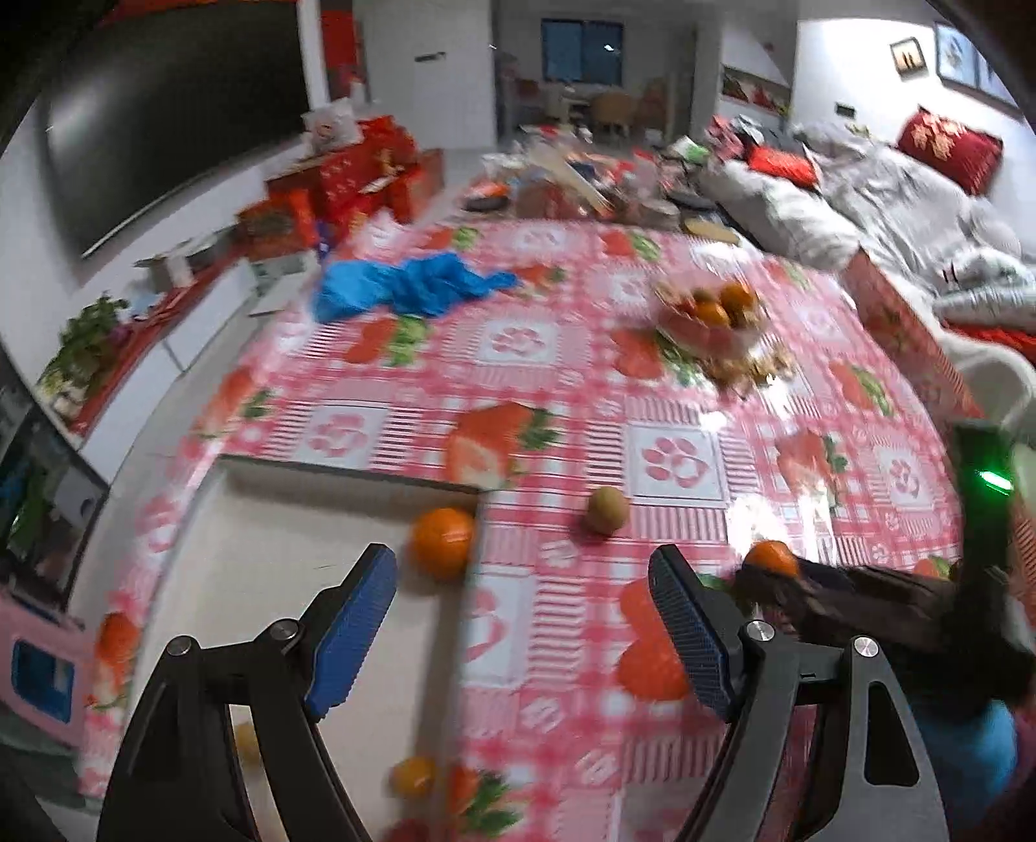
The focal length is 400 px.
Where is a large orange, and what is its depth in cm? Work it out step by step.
Pixel: (440, 539)
Endpoints: (434, 577), (447, 508)
Span in pixels = √((447 - 434)² + (577 - 508)²) = 70 px
Actual span ≈ 3.8 cm
Distance = focal length × actual span / span in pixels = 400 × 3.8 / 70 = 21.7 cm
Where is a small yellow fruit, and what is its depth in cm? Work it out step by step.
Pixel: (606, 507)
Endpoints: (604, 533), (611, 487)
Span in pixels = √((611 - 604)² + (533 - 487)²) = 47 px
Actual span ≈ 2.8 cm
Distance = focal length × actual span / span in pixels = 400 × 2.8 / 47 = 23.8 cm
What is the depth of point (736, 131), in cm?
167.6
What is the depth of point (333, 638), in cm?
6.3
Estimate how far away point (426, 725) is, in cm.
16.2
